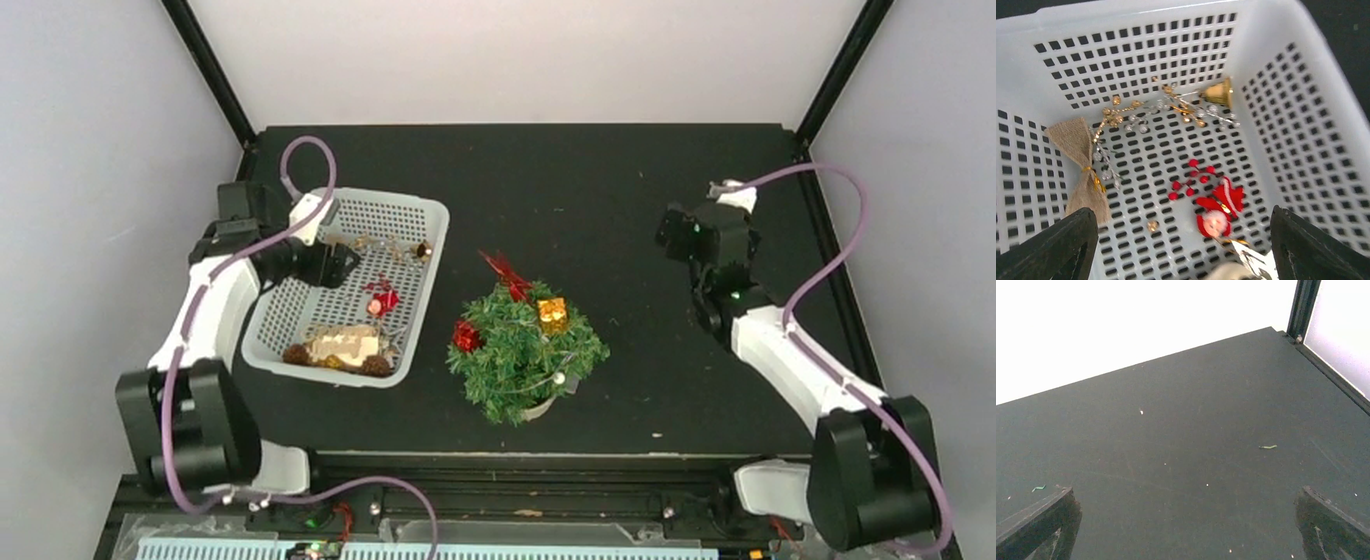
Along the approach vector, what's the offset from the TCP to the basket at (1299,128)?
a: 20.8 cm b: 37.6 cm c: 67.8 cm d: 11.6 cm
d
Compared with the jaws, is the burlap bow at (1095,199) on the left or the right?
a: right b: left
b
Give the end-effector-frame move to the gold bell at (1218,92), all three parts.
a: 3.4 cm right, 1.4 cm up, 17.1 cm forward b: 3.4 cm left, 1.4 cm up, 17.1 cm forward
a
Could you tell me how far to the left or right the basket at (1299,128) is from the fingers?
a: 10.0 cm right b: 10.0 cm left
a
How far ahead of the fingertips is the burlap bow at (1095,199), measured along the gripper's pointing direction?
a: 5.4 cm b: 9.5 cm c: 29.6 cm d: 16.8 cm
b
